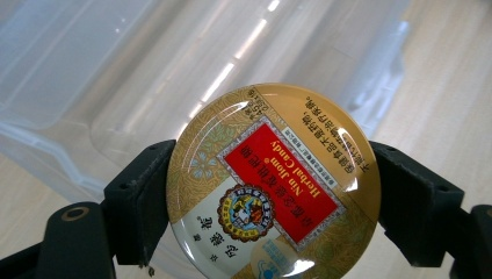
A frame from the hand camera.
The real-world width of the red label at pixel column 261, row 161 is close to 14 mm.
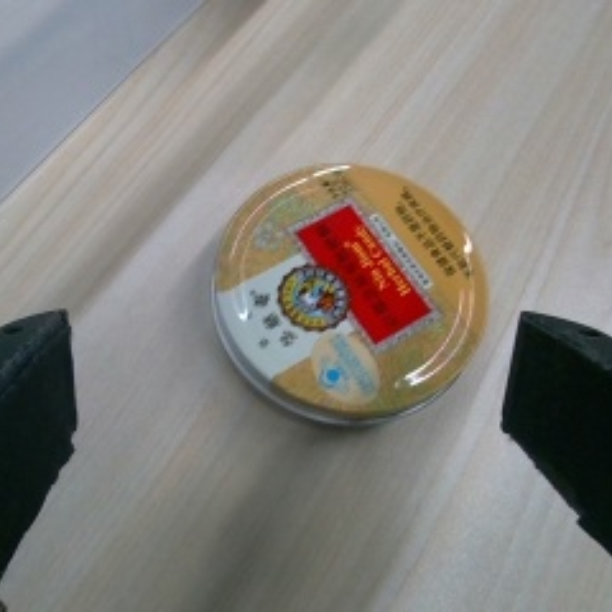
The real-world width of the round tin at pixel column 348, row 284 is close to 69 mm.
